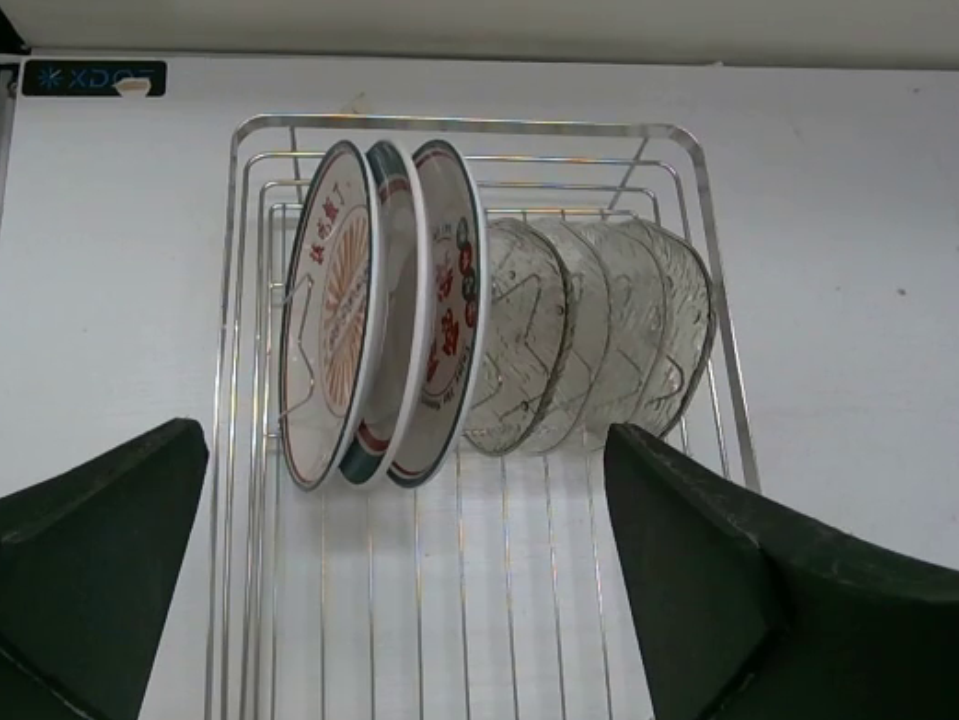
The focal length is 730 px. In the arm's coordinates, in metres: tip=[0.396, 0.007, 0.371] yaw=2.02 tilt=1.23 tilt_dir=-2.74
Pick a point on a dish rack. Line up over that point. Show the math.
Dish rack: at (433, 636)
Where the gripper would land: (360, 558)
Offset right in the image ≈ 0.049 m
Offset up in the image ≈ -0.049 m
Image right, in the arm's axes = (cos(yaw), sin(yaw)) = (cos(2.02), sin(2.02)) = (-0.434, 0.901)
Image up, in the arm's axes = (-sin(yaw), cos(yaw)) = (-0.901, -0.434)
Move = offset right * image right + offset up * image up = 0.049 * (-0.434, 0.901) + (-0.049) * (-0.901, -0.434) = (0.023, 0.065) m
Target = tip + move = (0.396, 0.007) + (0.023, 0.065) = (0.419, 0.072) m
Distance to move = sqrt(0.023^2 + 0.065^2) = 0.069 m
Lined up already (within 0.02 m)? 0.069 >= 0.02, so no
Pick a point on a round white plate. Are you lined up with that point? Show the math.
Round white plate: at (392, 400)
Where the gripper would land: (360, 558)
Offset right in the image ≈ 0.010 m
Offset up in the image ≈ 0.062 m
Image right, in the arm's axes = (cos(yaw), sin(yaw)) = (cos(2.02), sin(2.02)) = (-0.434, 0.901)
Image up, in the arm's axes = (-sin(yaw), cos(yaw)) = (-0.901, -0.434)
Move = offset right * image right + offset up * image up = 0.010 * (-0.434, 0.901) + 0.062 * (-0.901, -0.434) = (-0.060, -0.018) m
Target = tip + move = (0.396, 0.007) + (-0.060, -0.018) = (0.336, -0.011) m
Distance to move = sqrt((-0.060)^2 + (-0.018)^2) = 0.063 m
Lined up (within 0.02 m)? 0.063 >= 0.02, so no
